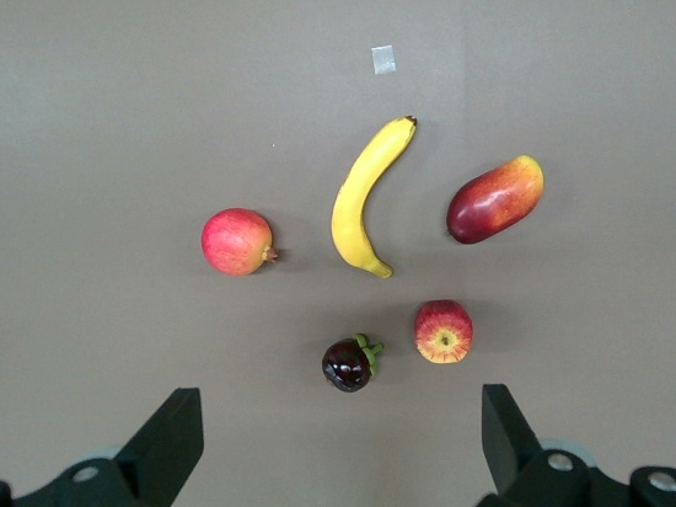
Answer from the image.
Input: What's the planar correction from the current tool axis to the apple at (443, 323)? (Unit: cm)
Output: right: 8.4 cm, down: 8.5 cm
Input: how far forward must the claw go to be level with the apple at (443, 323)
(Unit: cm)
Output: 35.3 cm
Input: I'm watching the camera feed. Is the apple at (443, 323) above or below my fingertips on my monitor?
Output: above
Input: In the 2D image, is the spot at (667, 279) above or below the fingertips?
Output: above
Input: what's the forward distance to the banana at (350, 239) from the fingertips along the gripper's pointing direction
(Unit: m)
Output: 0.380 m
